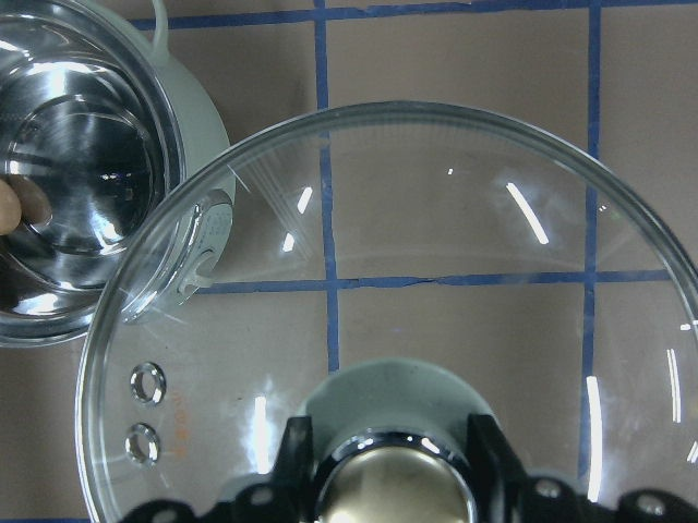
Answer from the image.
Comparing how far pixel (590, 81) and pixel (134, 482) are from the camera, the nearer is pixel (134, 482).
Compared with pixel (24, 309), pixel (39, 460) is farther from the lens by 9 centimetres.
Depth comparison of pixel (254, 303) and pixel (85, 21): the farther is pixel (254, 303).
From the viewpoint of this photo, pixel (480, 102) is 44 centimetres away.
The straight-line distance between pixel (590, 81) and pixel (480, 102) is 10 centimetres.
